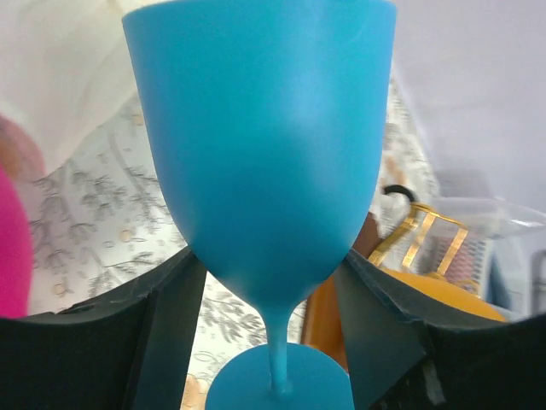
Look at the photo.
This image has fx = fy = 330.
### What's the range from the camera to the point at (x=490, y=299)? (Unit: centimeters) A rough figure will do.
54 centimeters.

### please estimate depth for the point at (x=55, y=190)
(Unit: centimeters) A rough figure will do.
22 centimeters.

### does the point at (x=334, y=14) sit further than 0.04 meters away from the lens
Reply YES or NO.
YES.

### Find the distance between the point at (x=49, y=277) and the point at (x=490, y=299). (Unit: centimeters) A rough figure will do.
61 centimeters.

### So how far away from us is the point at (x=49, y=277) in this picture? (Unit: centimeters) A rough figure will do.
21 centimeters.

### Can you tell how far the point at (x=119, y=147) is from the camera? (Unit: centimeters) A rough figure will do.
24 centimeters.

